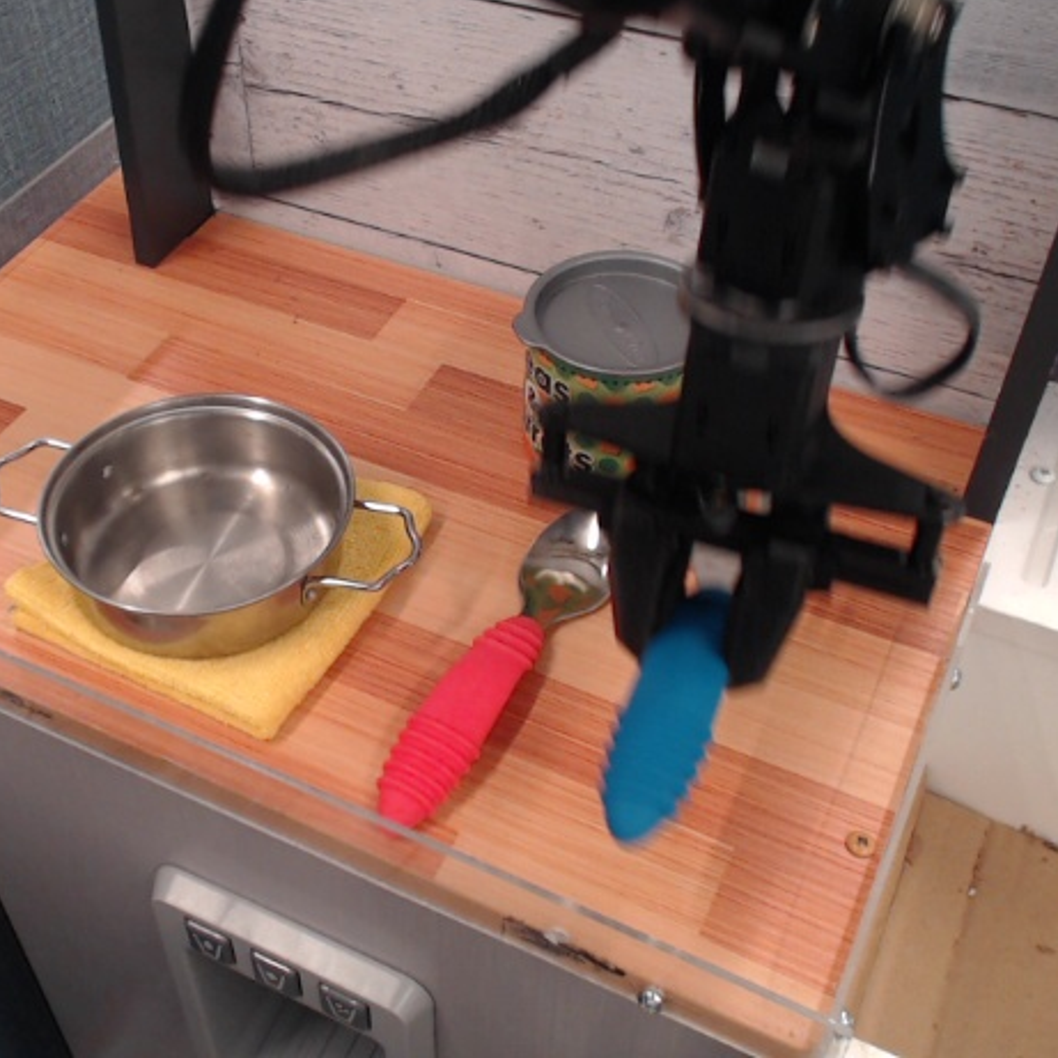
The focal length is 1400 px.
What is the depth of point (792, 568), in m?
0.33
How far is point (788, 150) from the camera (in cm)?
28.4
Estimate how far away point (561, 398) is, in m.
0.35
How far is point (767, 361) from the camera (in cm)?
30.8
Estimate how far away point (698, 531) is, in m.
0.35
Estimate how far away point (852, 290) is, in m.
0.31
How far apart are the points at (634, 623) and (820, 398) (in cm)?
7.4
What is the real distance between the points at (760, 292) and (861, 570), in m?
0.08
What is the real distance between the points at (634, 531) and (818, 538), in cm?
4.4
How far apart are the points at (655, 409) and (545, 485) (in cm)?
3.5
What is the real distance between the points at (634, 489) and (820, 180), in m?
0.10
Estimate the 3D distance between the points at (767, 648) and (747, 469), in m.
0.05
